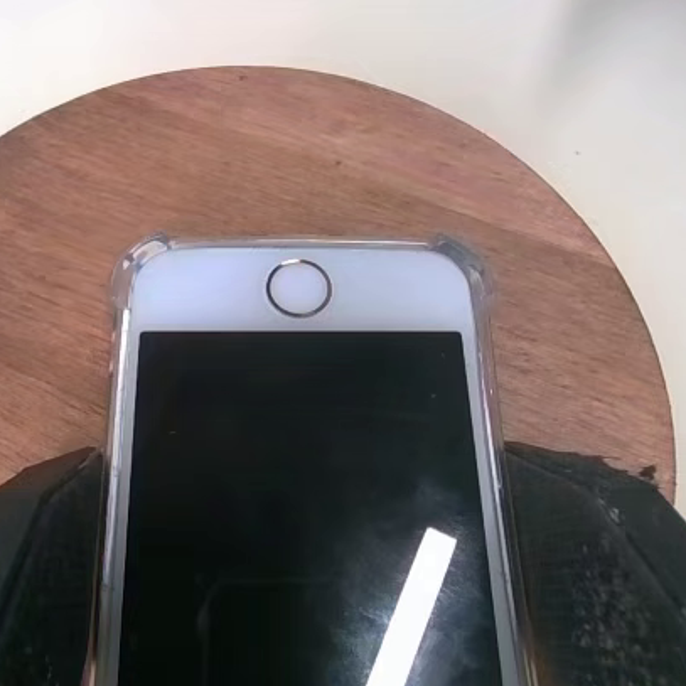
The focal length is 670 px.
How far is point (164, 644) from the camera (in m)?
0.086
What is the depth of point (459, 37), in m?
0.152
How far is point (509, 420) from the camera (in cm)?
10.5
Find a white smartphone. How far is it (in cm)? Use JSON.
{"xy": [309, 644], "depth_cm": 8.6}
